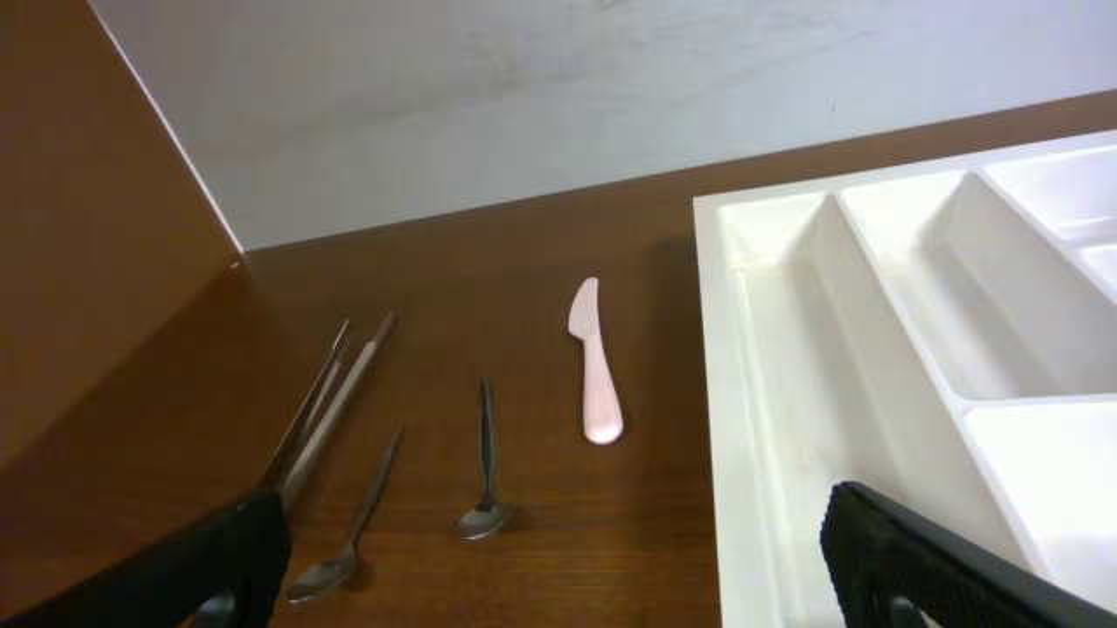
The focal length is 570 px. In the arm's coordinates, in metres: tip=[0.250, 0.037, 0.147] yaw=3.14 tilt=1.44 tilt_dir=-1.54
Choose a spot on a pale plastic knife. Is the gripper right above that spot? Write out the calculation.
Pale plastic knife: at (603, 421)
Where the gripper would land: below the image
Offset right in the image: about -0.012 m
Offset up in the image: about 0.171 m
Image right, in the arm's axes = (cos(yaw), sin(yaw)) = (cos(3.14), sin(3.14)) = (-1.000, 0.002)
Image up, in the arm's axes = (-sin(yaw), cos(yaw)) = (-0.002, -1.000)
Move = offset right * image right + offset up * image up = -0.012 * (-1.000, 0.002) + 0.171 * (-0.002, -1.000) = (0.012, -0.171) m
Target = tip + move = (0.250, 0.037) + (0.012, -0.171) = (0.262, -0.134) m
Length of the move = sqrt(0.012^2 + (-0.171)^2) = 0.171 m
Lined up (within 0.02 m)? 0.171 >= 0.02, so no
